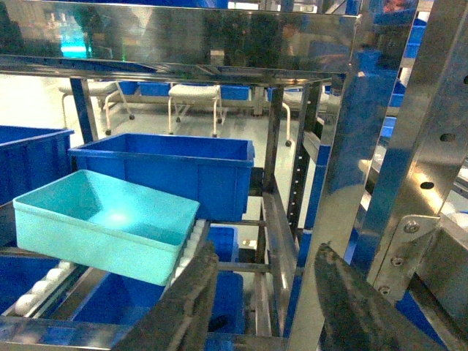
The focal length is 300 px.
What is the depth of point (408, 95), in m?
0.270
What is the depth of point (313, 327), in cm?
34.6
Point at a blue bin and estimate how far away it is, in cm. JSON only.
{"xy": [202, 170], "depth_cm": 75.9}
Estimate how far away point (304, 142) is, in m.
0.930
